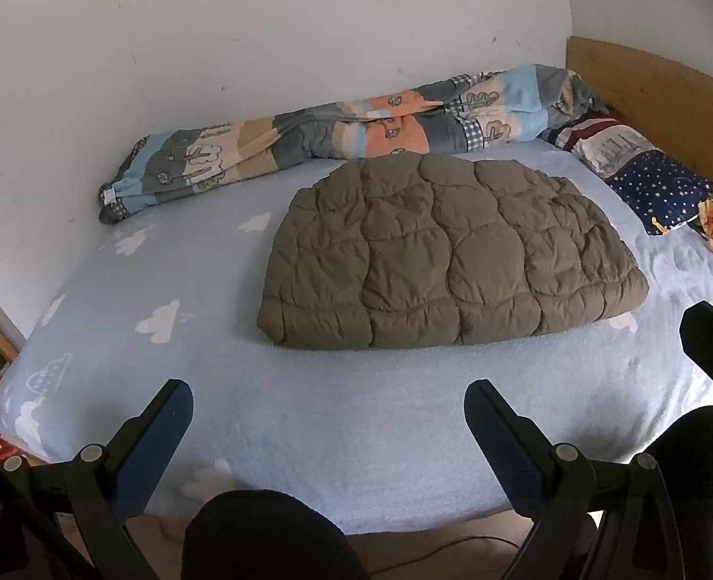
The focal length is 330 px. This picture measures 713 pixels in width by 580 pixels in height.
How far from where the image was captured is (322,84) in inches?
44.97

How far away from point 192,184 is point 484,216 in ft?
2.707

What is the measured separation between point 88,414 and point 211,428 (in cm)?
22.9

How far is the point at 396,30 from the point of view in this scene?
39.12 inches

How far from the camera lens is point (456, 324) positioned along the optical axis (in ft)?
1.152

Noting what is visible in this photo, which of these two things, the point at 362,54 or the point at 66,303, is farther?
the point at 362,54

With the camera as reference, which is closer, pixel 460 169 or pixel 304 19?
pixel 460 169

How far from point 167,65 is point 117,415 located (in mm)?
1371

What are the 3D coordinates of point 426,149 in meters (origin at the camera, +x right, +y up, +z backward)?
(0.199, 0.384, -0.835)

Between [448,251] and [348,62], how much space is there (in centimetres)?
112.5

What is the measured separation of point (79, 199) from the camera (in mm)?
721

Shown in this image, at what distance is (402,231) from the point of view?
1.321 ft

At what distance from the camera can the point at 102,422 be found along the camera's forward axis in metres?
0.335

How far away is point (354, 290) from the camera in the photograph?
0.374 metres

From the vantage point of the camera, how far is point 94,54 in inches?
25.84

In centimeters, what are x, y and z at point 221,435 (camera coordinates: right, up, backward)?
(-15.4, -17.0, -33.2)

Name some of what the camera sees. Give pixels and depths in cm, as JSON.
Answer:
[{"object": "brown quilted jacket", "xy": [448, 251], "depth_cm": 37.2}, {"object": "bed", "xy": [331, 437], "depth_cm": 32.7}, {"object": "striped duvet", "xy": [331, 134], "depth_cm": 85.0}]

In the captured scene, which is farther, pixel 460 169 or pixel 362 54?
pixel 362 54
